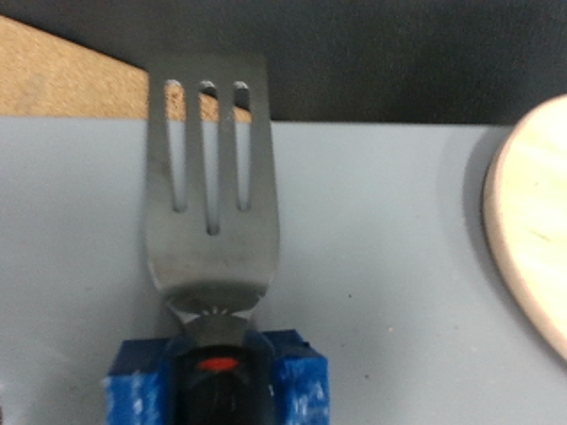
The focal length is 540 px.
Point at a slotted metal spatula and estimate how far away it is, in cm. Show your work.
Location: (211, 273)
Edge pixels: (147, 200), (275, 200)
Span in pixels = 275 - 147 = 128 px
True span ~ 4.1 cm
Distance from the camera = focal length * true span / span in pixels = 540 * 4.1 / 128 = 17.3 cm
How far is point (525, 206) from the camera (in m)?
0.182
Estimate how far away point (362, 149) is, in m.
0.195
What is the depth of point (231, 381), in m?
0.129
